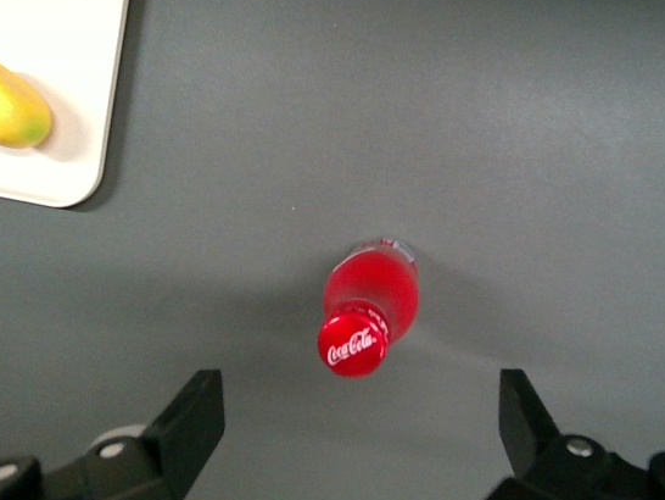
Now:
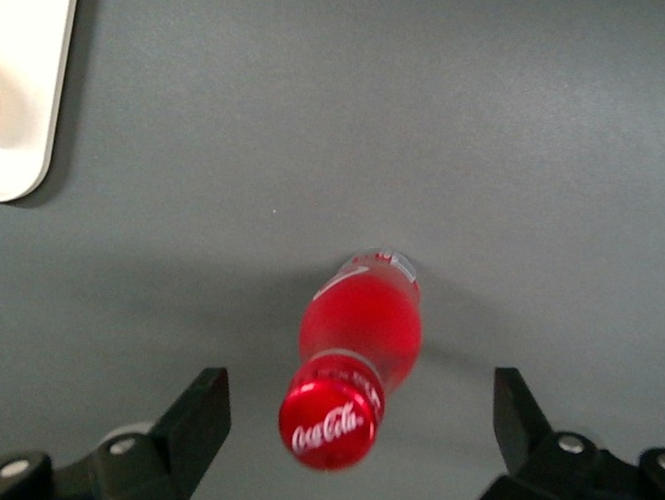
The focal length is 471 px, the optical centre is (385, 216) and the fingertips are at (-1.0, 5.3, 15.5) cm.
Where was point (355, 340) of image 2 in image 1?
[368, 294]
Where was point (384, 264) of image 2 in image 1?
[387, 246]
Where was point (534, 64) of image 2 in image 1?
[509, 78]
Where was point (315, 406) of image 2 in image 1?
[343, 332]
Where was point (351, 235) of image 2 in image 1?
[358, 228]
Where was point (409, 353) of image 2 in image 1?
[408, 313]
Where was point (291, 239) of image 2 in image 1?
[307, 232]
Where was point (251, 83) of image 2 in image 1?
[270, 101]
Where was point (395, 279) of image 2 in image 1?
[397, 258]
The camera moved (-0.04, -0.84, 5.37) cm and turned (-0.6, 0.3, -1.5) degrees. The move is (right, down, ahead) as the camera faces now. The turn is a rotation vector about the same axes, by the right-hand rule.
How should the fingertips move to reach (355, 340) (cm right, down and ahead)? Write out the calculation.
Match in image 1: (368, 294)
Lens distortion: small
Without the rotation = (368, 294) rotated by (0.6, -0.3, 1.5) degrees = (364, 288)
Shift in y = 288 - 340 = -52 px
Pixels from centre = 288 - 216 = 72 px
Depth = (focal length * move down - pixels from centre * move ahead) / shift = (471 * (-0.84) - 72 * 5.37) / (-52) = (-395.64 - 386.64) / (-52) = -782.28 / (-52) = 15.0 cm
Right of the camera = (x - centre x) * depth / focal length = (355 - 385) * 15.0 / 471 = -1.0 cm
Down from the camera = (y - centre y) * depth / focal length = (340 - 216) * 15.0 / 471 = 3.9 cm
Offset = (right, down, depth) - fingertips = (-1.0, 3.9, 15.0) - (-1.0, 5.3, 15.5) = (0.0, -1.4, -0.5) cm
Between the fingers? maybe
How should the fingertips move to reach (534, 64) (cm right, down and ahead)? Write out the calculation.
Match in image 1: (509, 78)
Lens distortion: small
Without the rotation = (509, 78) rotated by (0.6, -0.3, 1.5) degrees = (510, 76)
Shift in x = 510 - 534 = -24 px
Pixels from centre = 510 - 385 = 125 px
Depth = (focal length * move right - pixels from centre * move ahead) / shift = (471 * (-0.04) - 125 * 5.37) / (-24) = (-18.84 - 671.25) / (-24) = -690.09 / (-24) = 28.8 cm
Right of the camera = (x - centre x) * depth / focal length = (534 - 385) * 28.8 / 471 = 9.1 cm
Down from the camera = (y - centre y) * depth / focal length = (64 - 216) * 28.8 / 471 = -9.3 cm
Offset = (right, down, depth) - fingertips = (9.1, -9.3, 28.8) - (-1.0, 5.3, 15.5) = (10.1, -14.6, 13.3) cm
Between the fingers? no
